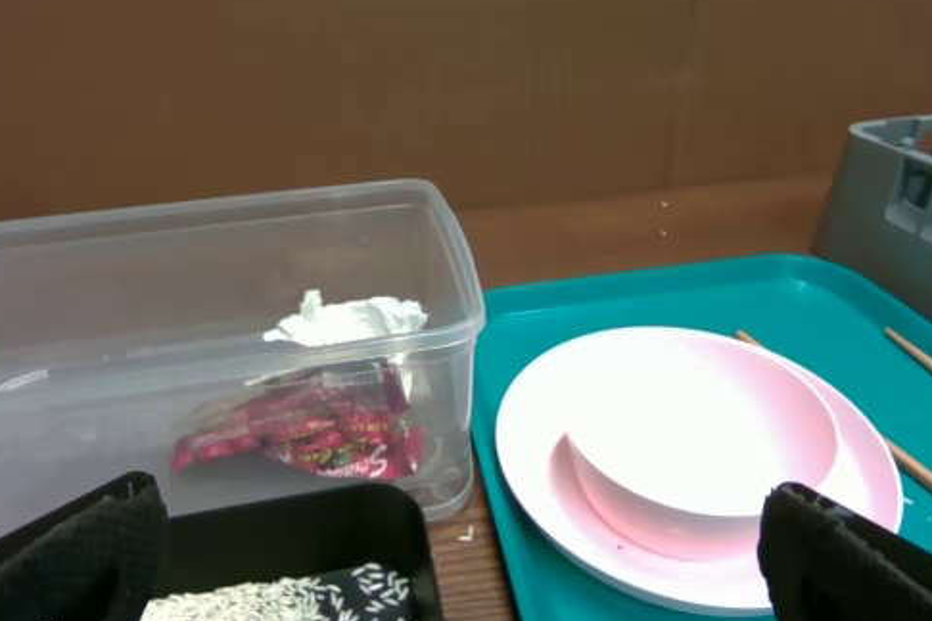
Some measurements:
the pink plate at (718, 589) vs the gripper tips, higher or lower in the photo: lower
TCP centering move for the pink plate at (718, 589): right: 10.1 cm, down: 14.5 cm
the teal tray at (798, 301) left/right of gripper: right
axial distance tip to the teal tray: 32.8 cm
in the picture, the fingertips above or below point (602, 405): below
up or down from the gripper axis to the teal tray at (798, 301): down
